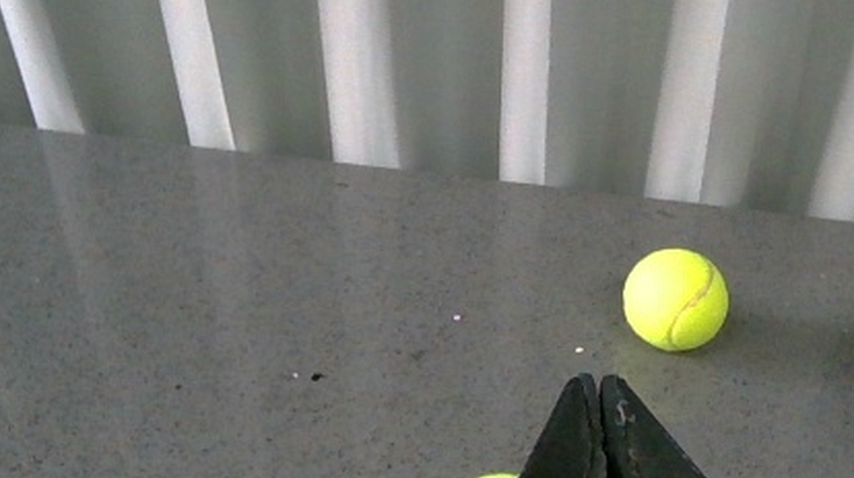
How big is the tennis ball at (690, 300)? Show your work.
Actual span ≈ 6.6 cm
Edge pixels: (623, 300), (729, 300)
Apparent span = 729 - 623 = 106 px
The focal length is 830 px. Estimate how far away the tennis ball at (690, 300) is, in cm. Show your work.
Depth = focal length · actual span / apparent span = 830 · 6.6 / 106 = 51.7 cm
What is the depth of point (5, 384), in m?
0.489
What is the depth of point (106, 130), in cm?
80.9
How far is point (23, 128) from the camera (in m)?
0.790
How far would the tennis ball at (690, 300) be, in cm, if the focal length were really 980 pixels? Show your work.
Depth = focal length · actual span / apparent span = 980 · 6.6 / 106 = 61.0 cm
